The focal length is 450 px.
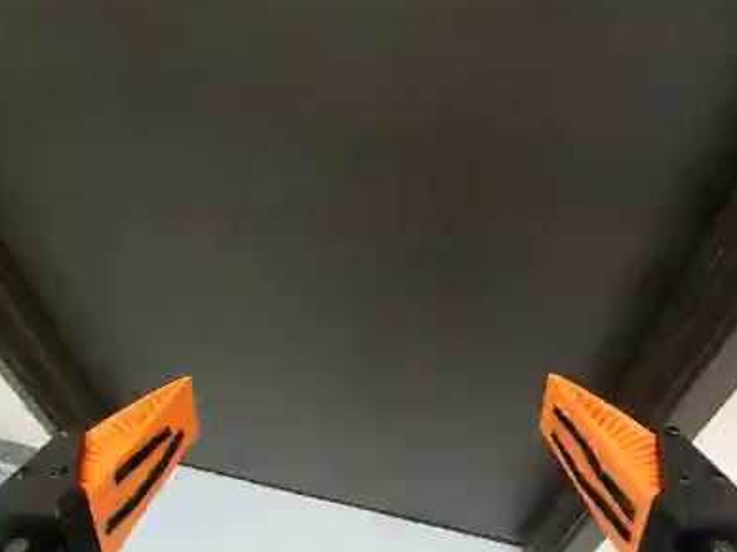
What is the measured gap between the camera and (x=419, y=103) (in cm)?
41.4

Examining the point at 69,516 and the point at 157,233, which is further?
the point at 157,233

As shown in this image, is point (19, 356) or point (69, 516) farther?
point (19, 356)

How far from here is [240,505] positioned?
99.7 centimetres

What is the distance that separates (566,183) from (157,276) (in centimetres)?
55.0

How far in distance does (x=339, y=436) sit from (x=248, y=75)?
625 mm

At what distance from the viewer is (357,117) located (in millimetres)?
435

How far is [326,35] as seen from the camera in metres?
0.397

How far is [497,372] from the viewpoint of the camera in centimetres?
61.5

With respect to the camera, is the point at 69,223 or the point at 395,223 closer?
the point at 395,223

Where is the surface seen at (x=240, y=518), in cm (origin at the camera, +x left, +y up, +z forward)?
(28.1, -53.3, 97.5)

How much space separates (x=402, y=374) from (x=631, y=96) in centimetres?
44.3

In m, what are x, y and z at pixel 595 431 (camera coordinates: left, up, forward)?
(-0.071, -0.049, 0.142)

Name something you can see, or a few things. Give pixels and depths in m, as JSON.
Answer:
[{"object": "shut door", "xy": [307, 155], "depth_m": 0.472}]

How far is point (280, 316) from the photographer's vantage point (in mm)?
643

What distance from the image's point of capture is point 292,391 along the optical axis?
0.761 metres

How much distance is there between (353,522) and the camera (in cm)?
97.2

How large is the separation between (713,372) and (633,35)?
0.308 m
